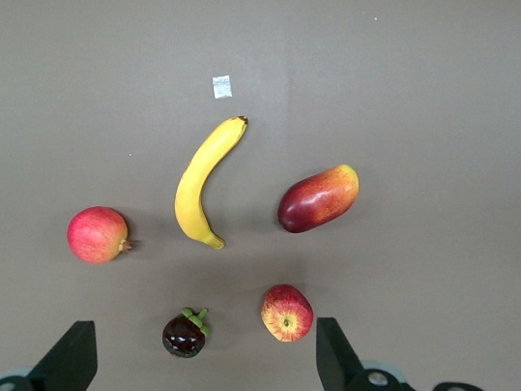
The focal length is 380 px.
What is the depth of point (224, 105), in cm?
52.4
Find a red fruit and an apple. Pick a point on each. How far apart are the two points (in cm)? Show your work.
Red fruit: pixel (97, 230), depth ≈ 48.5 cm
Apple: pixel (285, 308), depth ≈ 49.6 cm
Offset in the image plane ≈ 26.7 cm
Depth offset = 49.6 − 48.5 = 1.1 cm
Straight-line distance = √(offset in the image plane² + depth offset²) = √(26.7² + 1.1²) = 26.7 cm
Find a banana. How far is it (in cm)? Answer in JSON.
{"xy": [191, 218], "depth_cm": 51.4}
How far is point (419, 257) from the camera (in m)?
0.545
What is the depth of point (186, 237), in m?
0.551
